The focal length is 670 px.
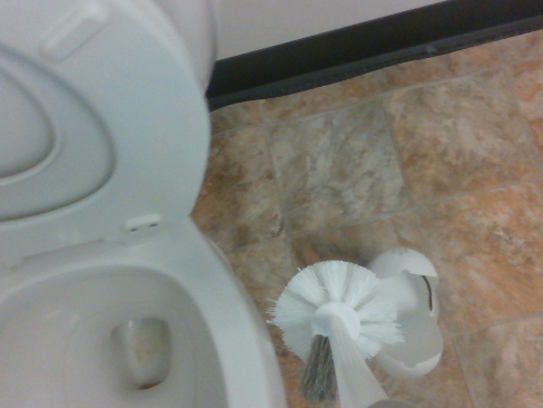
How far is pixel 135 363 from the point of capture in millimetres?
932

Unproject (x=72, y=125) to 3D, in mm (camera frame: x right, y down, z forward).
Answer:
(-147, -58, 495)

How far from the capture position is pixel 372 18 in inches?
42.81

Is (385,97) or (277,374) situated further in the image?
(385,97)

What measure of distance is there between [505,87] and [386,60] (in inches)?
7.55

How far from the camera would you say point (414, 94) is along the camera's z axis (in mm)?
1113

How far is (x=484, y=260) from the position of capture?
3.336 ft

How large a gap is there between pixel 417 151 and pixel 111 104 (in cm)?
70.1

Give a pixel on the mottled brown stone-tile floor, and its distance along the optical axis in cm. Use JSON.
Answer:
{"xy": [507, 184], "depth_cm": 105.2}

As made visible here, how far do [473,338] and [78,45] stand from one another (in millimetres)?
758

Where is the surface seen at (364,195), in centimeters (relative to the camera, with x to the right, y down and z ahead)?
(14.6, -1.3, 106.7)

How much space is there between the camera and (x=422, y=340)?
2.856 feet

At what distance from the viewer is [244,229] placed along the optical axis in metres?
1.07

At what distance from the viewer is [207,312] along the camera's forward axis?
0.65m

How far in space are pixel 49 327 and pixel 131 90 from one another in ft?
1.35

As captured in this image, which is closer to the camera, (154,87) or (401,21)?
(154,87)

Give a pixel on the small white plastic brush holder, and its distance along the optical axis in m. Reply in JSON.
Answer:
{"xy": [413, 314], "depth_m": 0.924}

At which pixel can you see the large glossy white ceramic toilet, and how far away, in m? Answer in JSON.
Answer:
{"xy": [252, 362], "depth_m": 0.636}

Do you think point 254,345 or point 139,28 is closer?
point 139,28

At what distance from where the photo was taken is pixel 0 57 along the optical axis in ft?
1.39
